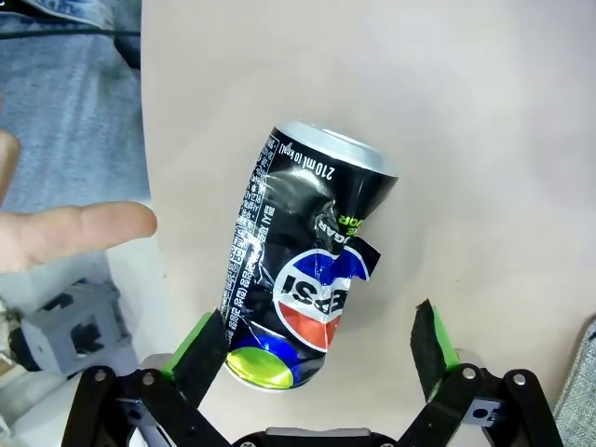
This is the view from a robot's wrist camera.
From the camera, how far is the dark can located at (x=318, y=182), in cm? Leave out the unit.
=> 11.4
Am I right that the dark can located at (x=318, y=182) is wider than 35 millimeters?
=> yes
